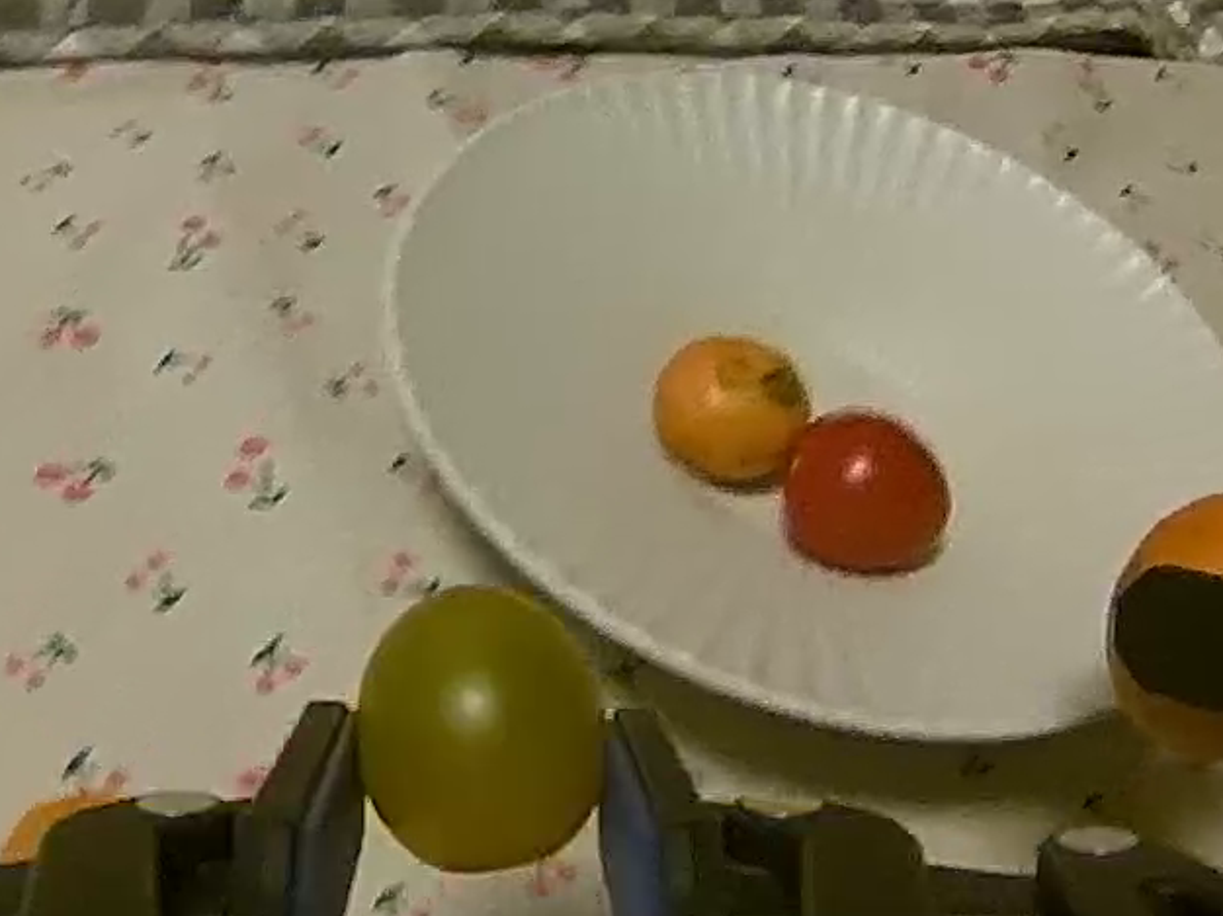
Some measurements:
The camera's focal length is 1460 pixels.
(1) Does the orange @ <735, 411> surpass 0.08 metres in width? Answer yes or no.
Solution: No.
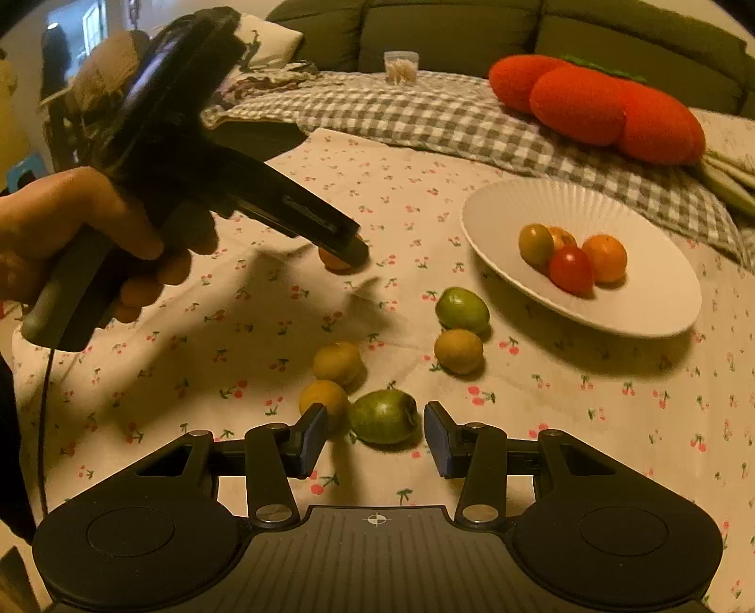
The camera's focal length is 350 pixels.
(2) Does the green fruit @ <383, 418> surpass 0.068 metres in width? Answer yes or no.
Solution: No.
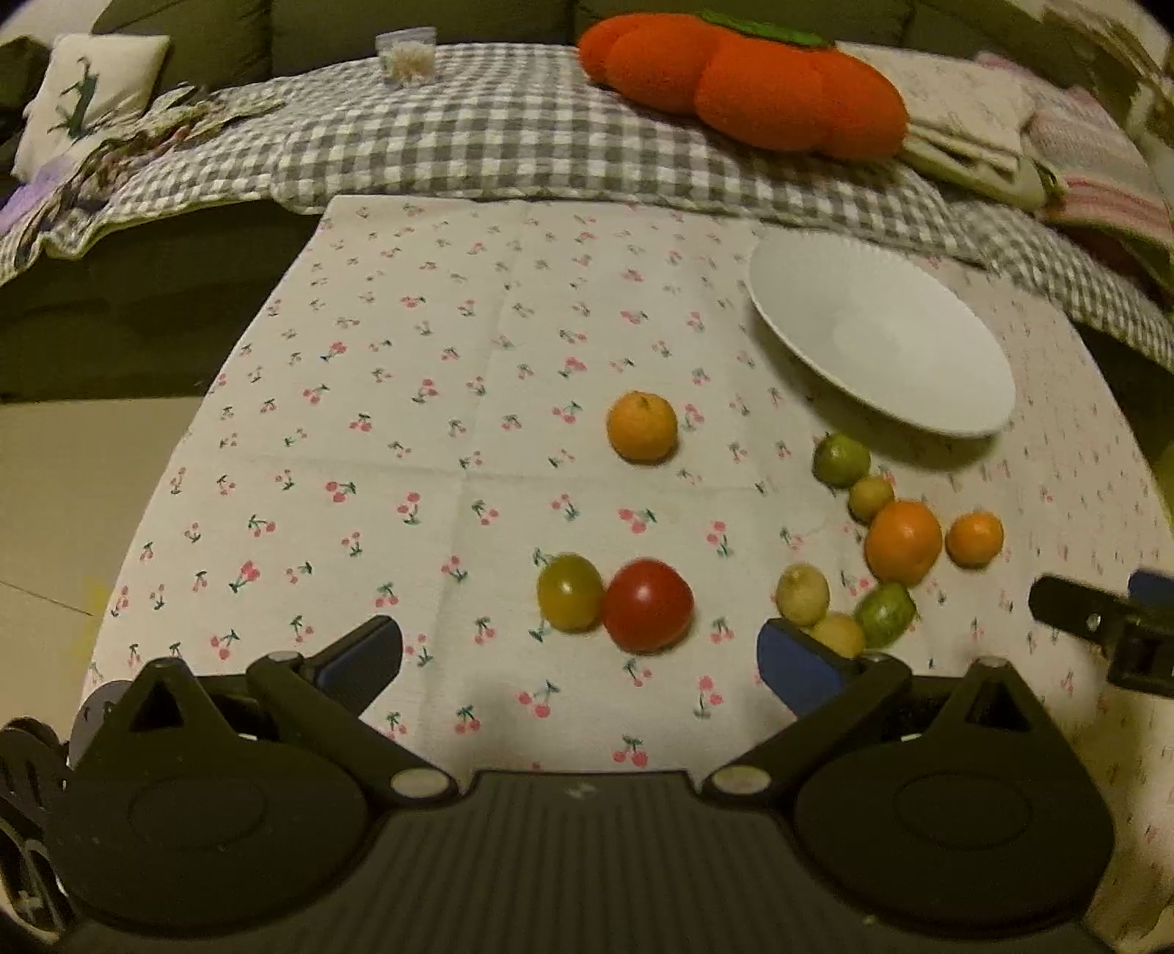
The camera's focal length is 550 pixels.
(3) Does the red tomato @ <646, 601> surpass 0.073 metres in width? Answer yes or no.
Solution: No.
